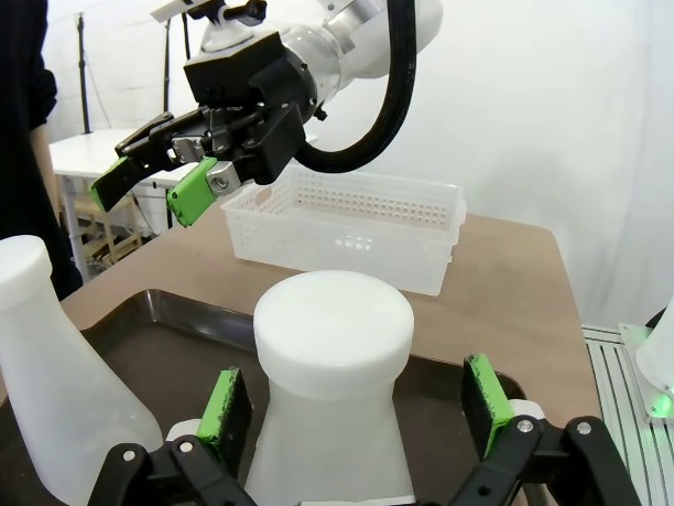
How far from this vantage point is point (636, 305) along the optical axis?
1.339m

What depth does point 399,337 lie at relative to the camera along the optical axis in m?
0.117

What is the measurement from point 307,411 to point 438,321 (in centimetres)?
31.7

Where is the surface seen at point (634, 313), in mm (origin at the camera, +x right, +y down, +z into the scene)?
(1265, 252, 1350)

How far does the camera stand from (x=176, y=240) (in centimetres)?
54.6

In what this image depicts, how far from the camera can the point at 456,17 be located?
1.169 m

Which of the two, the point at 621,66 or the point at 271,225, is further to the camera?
the point at 621,66

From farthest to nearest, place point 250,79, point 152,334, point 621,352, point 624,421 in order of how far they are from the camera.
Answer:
point 621,352, point 624,421, point 152,334, point 250,79

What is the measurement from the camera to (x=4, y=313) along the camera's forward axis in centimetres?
13.6

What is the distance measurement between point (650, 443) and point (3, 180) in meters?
0.957

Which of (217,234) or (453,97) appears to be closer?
(217,234)

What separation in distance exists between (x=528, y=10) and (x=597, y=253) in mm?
938

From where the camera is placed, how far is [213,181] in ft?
0.699

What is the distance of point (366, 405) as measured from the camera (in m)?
0.117

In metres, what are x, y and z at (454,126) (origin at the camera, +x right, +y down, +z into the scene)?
(0.416, -0.450, 1.330)

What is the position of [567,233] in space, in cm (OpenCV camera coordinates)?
(87.5, -7.8, 134.1)

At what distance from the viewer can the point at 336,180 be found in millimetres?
617

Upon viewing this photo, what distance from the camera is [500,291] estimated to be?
1.519 feet

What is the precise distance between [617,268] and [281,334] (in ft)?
5.432

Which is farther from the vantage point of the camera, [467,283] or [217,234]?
[217,234]

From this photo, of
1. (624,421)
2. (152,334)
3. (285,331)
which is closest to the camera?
(285,331)

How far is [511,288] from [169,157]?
0.414 m

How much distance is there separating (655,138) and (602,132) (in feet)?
0.782
